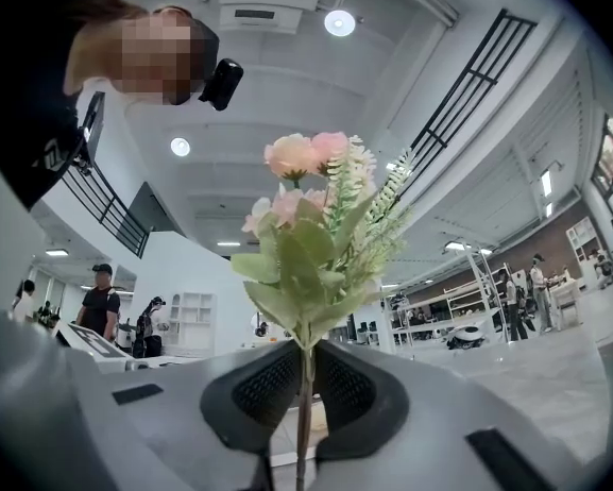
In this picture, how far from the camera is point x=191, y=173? Roughly 4.77 meters.
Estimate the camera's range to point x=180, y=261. Depth: 3.25 meters.
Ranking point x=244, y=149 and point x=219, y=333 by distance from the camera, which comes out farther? Farther: point x=244, y=149
